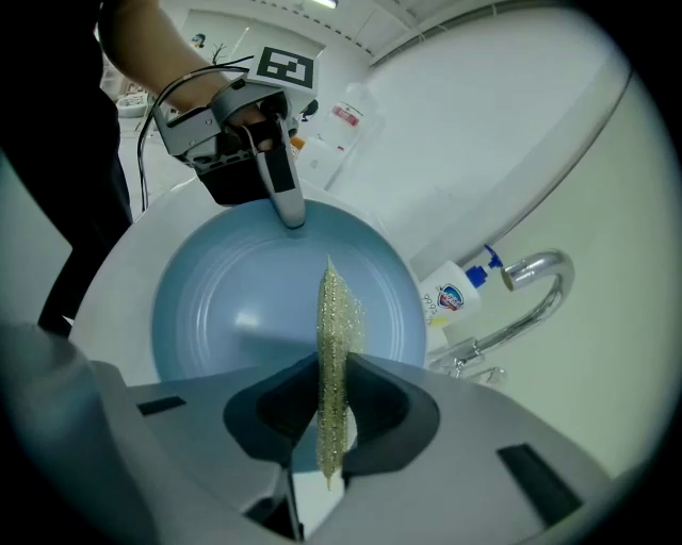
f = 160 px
Input: Please estimate how far the scrubber at (335,350) lies from point (307,215). In centimeters, please. Number only.
Output: 13.3
Input: Find the distance between point (445,285) and the camera. In centimeters, please. Number only.
Output: 21.5
Input: How far are point (445,285) and point (374,246) from each other? In centimeters, please. Number only.
Output: 14.0
Input: From where this photo was taken, how far away is point (307,215)? In centimeters, please. Number only.
Output: 16.3
Input: So which is further, point (374,246) or the scrubber at (335,350)?
Output: point (374,246)
Input: Which is further into the scene, point (389,270) or point (351,395)?
Output: point (389,270)
Input: Which is closer to where the photo was taken from, point (360,407) or point (449,174)?
Output: point (360,407)
